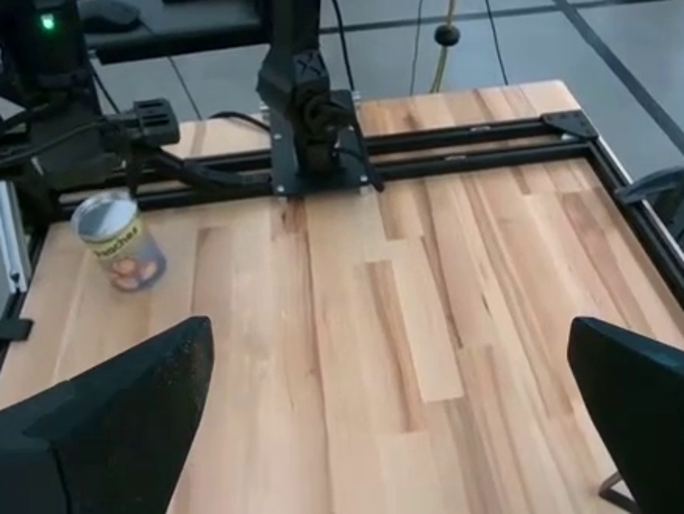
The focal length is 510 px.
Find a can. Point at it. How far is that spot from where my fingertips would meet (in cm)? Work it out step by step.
Where the fingertips would meet: pixel (402, 336), depth: about 10.9 cm
Can: pixel (106, 221), depth: about 53.1 cm
Forward = object depth - fingertip depth = 53.1 - 10.9 = 42.2 cm
Right of the fingertips: about -26.8 cm
Down from the fingertips: about -4.9 cm
Distance = sqrt(forward^2 + right^2 + down^2) = sqrt(42.2^2 + (-26.8)^2 + (-4.9)^2) = 50.2 cm
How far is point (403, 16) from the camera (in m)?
2.780
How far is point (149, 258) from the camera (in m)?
0.574
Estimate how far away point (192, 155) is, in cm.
74.0
